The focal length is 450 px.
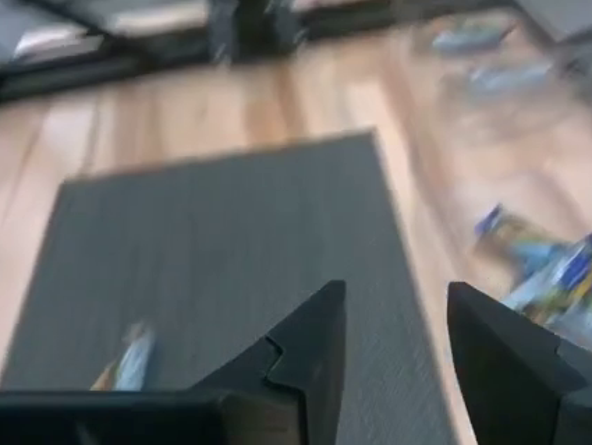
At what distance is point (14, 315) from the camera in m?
0.448

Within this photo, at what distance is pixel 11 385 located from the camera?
0.405 metres

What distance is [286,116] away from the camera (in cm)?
56.0

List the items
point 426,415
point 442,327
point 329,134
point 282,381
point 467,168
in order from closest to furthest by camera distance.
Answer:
point 282,381 → point 426,415 → point 442,327 → point 467,168 → point 329,134

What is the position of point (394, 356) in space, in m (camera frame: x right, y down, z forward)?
(0.080, 0.108, 0.358)

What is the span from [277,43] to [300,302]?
0.396m

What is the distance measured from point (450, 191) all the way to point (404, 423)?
0.755 feet

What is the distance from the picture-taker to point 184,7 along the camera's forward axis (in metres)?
0.755

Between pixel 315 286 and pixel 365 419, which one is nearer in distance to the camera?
pixel 365 419

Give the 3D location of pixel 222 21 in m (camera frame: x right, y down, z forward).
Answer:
(-0.098, -0.274, 0.634)

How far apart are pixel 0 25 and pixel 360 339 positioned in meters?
0.676

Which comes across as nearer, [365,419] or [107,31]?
[365,419]

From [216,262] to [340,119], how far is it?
0.228 metres

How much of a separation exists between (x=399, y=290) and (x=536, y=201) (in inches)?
6.73

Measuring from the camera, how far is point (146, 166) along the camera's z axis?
21.40 inches

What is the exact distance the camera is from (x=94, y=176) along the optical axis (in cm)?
54.7

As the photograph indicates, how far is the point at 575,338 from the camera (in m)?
0.334

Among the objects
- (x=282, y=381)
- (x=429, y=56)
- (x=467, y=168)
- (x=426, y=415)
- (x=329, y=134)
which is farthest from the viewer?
(x=429, y=56)

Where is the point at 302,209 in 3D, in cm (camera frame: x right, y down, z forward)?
(0.9, -1.3, 46.5)

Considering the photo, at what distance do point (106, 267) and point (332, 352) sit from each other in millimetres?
427

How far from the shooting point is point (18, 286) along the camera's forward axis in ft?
1.534

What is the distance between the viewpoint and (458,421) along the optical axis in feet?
1.050

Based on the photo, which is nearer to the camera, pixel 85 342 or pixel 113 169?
pixel 85 342
